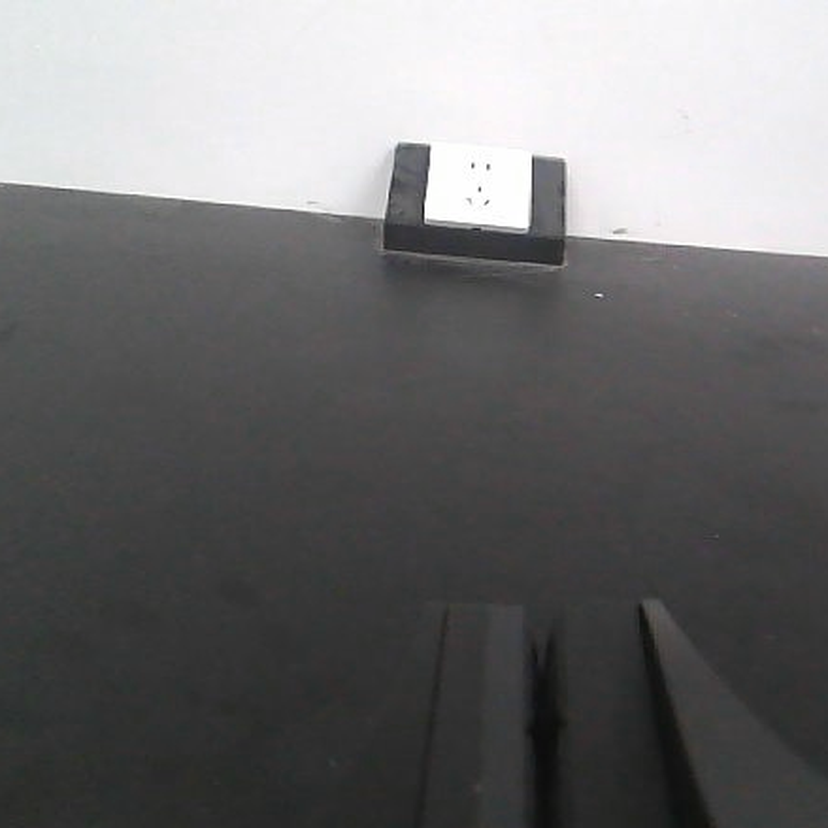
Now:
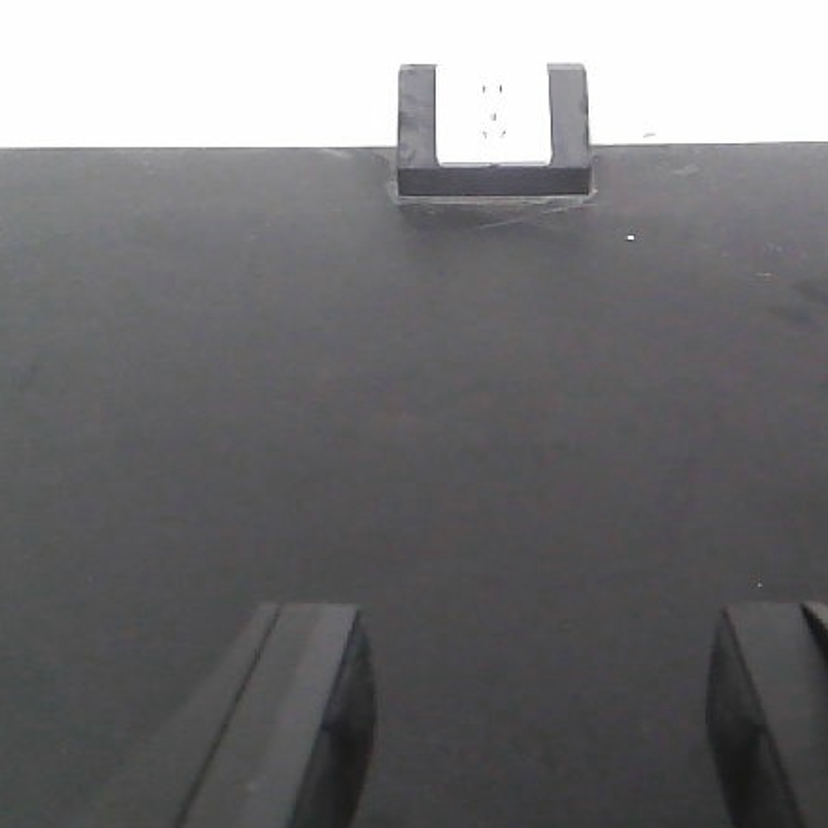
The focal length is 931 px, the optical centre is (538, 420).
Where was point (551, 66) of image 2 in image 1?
[535, 157]
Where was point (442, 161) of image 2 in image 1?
[428, 219]
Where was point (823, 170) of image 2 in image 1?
[774, 269]
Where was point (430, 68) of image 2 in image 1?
[425, 147]
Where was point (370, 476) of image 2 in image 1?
[342, 433]
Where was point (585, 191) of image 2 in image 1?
[558, 262]
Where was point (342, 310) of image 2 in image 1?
[323, 319]
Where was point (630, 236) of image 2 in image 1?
[599, 295]
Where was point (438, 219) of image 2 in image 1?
[420, 268]
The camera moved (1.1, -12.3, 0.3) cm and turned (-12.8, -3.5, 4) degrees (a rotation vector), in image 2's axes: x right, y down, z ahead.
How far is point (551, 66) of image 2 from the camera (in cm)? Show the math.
In image 1: (535, 157)
Lens distortion: small
Corrected for the turn = (535, 157) rotated by (12.8, 3.5, -4) degrees = (567, -89)
Shift in y = -89 - 66 = -155 px
Pixels from centre = -89 - 420 = -509 px
Depth = (focal length * move down - pixels from centre * move ahead) / shift = (931 * (-12.3) - (-509) * 0.3) / (-155) = (-11451.3 - (-152.7)) / (-155) = -11298.6 / (-155) = 72.9 cm
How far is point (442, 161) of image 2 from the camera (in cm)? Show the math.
In image 1: (428, 219)
Lens distortion: small
Corrected for the turn = (428, 219) rotated by (12.8, 3.5, -4) degrees = (457, -5)
Shift in y = -5 - 161 = -166 px
Pixels from centre = -5 - 420 = -425 px
Depth = (focal length * move down - pixels from centre * move ahead) / shift = (931 * (-12.3) - (-425) * 0.3) / (-166) = (-11451.3 - (-127.5)) / (-166) = -11323.8 / (-166) = 68.2 cm
